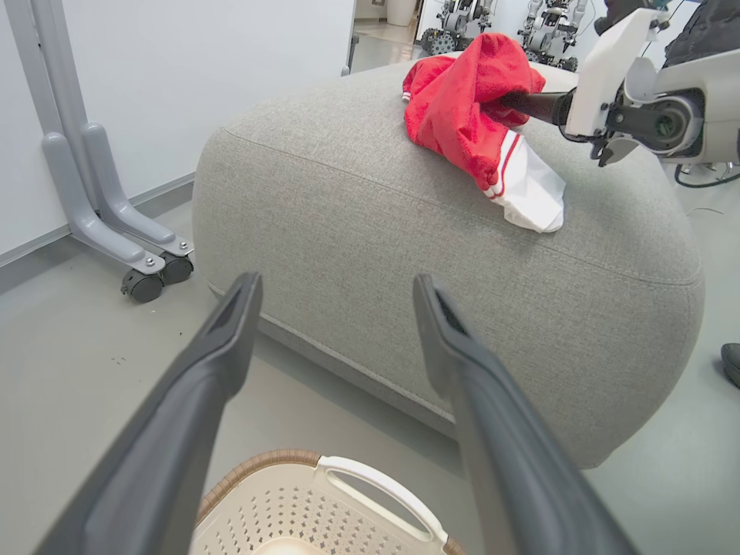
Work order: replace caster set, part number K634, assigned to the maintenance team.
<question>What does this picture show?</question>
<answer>A robot arm holds a red and white piece of fabric over a rounded grey padded seat, with a woven-look basket on the floor in front of it.</answer>
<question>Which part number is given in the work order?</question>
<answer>K634</answer>
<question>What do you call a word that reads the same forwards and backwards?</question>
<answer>It is called a palindrome.</answer>
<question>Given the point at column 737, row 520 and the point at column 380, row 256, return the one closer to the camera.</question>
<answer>the point at column 380, row 256</answer>
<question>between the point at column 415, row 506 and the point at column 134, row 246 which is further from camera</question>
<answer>the point at column 134, row 246</answer>
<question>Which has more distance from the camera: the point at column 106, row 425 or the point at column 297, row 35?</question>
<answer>the point at column 297, row 35</answer>
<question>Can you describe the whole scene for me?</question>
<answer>Your two dark gripper fingers point toward a large grey upholstered seat, where another robot arm is gripping a red and white cloth. A cream basket with a handle sits at the bottom, on a smooth grey floor. A white panel on wheeled feet stands to the left, and some wheeled machines are visible in the background.</answer>
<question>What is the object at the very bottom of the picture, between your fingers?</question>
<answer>A cream-coloured basket</answer>
